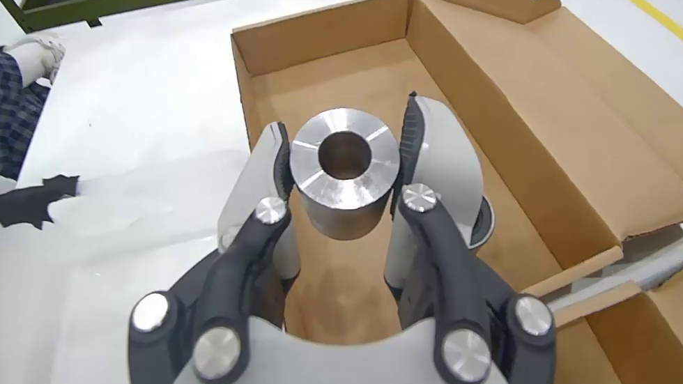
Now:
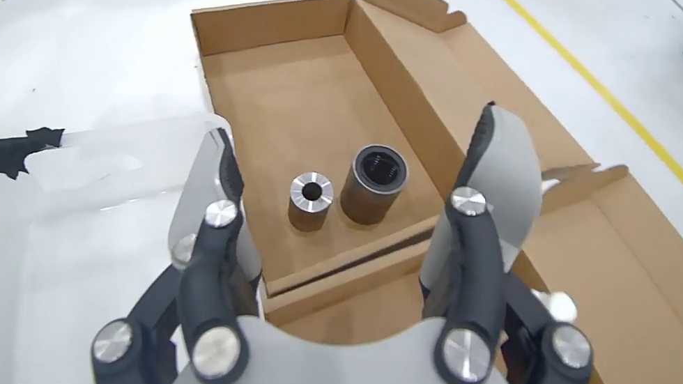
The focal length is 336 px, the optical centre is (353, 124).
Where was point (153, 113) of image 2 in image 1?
[199, 143]
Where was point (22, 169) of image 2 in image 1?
[46, 218]
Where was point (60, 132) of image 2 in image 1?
[75, 180]
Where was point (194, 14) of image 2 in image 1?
[234, 33]
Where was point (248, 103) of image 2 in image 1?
[297, 126]
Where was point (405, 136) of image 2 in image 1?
[487, 158]
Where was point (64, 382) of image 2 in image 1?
out of view
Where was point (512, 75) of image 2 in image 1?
[628, 68]
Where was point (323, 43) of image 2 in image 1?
[382, 50]
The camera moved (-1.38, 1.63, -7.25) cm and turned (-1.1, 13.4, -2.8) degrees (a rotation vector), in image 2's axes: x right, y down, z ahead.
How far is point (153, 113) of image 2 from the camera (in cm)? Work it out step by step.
Match in image 1: (199, 143)
Lens distortion: small
With the camera's turn undone = (199, 143) rotated by (1.1, -13.4, 2.8) degrees = (90, 128)
Shift in x = 90 - 153 = -63 px
Pixels from centre = 90 - 353 = -263 px
Depth = (focal length · move right - pixels from centre · move ahead) / shift = (336 · (-1.38) - (-263) · (-7.25)) / (-63) = (-463.68 - 1906.75) / (-63) = -2370.43 / (-63) = 37.6 cm
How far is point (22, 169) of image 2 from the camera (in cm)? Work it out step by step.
Match in image 1: (46, 218)
Lens distortion: too large to triangulate
Depth ≈ 24.2 cm
